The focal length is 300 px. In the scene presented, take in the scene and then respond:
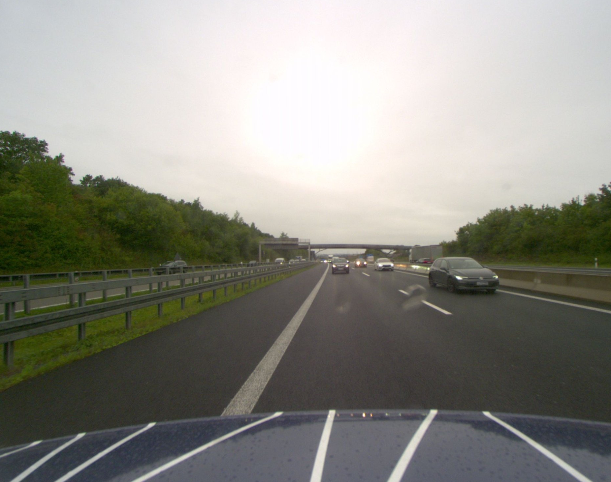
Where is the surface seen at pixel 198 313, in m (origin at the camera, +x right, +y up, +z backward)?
(-3.33, -2.36, -9.83)

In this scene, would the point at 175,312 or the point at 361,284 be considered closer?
the point at 175,312

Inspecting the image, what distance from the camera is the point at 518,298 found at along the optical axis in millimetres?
10128

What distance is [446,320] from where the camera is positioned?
7.18 m

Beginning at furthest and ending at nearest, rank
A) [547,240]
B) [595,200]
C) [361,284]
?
1. [547,240]
2. [595,200]
3. [361,284]

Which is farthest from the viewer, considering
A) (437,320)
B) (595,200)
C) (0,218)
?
(595,200)

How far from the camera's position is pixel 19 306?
5.03 metres

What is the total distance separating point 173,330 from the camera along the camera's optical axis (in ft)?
25.2

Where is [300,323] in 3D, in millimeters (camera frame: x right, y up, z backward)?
(-70, -2158, -7727)

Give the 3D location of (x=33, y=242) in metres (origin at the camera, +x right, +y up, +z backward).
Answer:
(-24.96, -0.30, -30.53)

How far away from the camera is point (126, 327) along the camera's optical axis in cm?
878

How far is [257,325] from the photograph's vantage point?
25.4 feet

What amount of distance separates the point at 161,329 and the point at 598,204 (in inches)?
2045

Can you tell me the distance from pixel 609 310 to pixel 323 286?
12433mm

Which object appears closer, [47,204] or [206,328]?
[206,328]

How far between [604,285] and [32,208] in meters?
41.2

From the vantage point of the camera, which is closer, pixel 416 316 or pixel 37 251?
pixel 416 316

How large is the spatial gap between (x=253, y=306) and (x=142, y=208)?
43460 mm

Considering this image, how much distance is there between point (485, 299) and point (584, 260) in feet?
118

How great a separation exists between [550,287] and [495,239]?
180 feet

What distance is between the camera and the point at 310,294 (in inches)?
556

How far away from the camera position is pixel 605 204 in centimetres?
3467

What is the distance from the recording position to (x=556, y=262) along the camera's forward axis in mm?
37737
